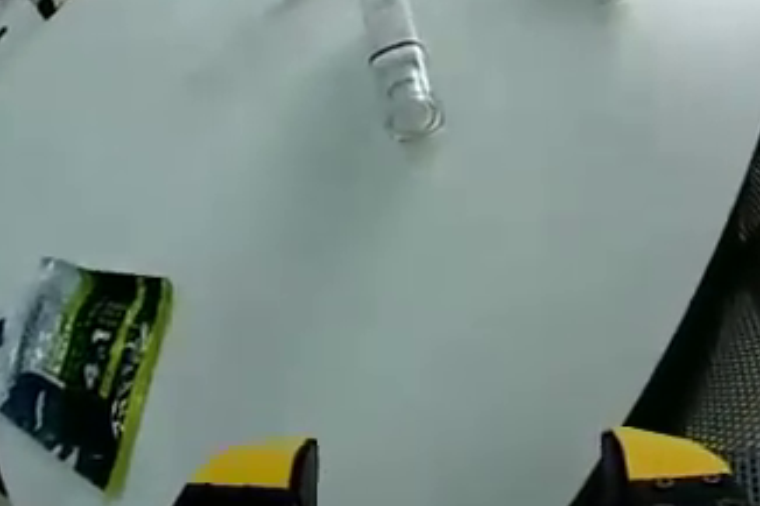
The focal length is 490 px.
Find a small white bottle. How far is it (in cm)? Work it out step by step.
Position in the image: (395, 50)
Opposite edges: (372, 67), (426, 51)
Size in pixels = √((426 − 372)² + (67 − 51)²) = 56 px
Real size ≈ 2.8 cm
Depth = focal length × real size ÷ size in pixels = 490 × 2.8 ÷ 56 = 24.5 cm
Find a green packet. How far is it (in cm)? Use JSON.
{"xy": [89, 325], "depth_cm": 21.3}
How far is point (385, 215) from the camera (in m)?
0.215
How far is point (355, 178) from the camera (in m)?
0.231
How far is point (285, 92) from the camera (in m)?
0.285
